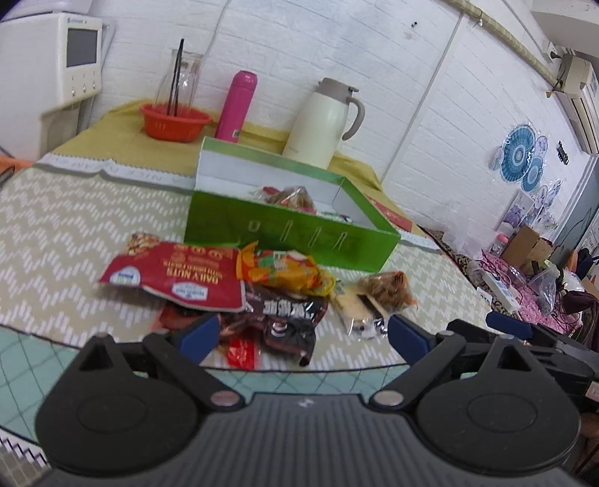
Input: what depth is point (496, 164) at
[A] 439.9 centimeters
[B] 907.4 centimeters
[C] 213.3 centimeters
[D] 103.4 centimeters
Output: D
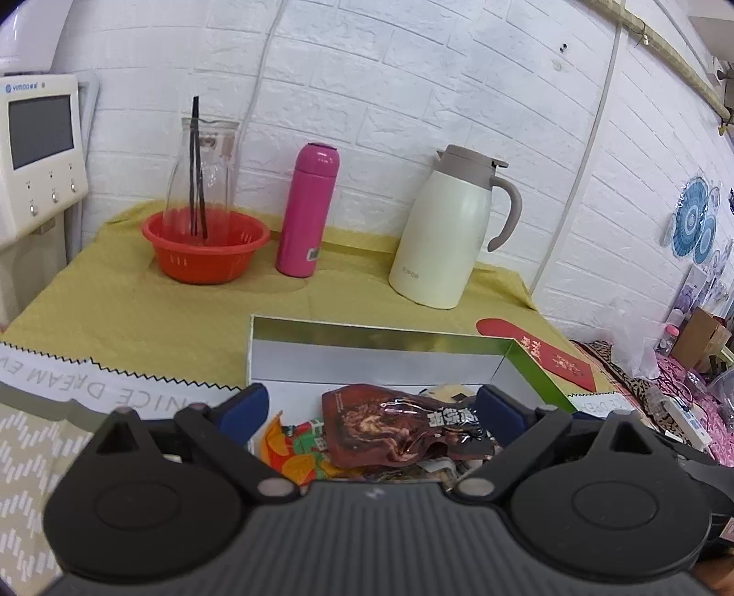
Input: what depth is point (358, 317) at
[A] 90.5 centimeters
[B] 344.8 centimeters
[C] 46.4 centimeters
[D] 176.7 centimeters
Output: C
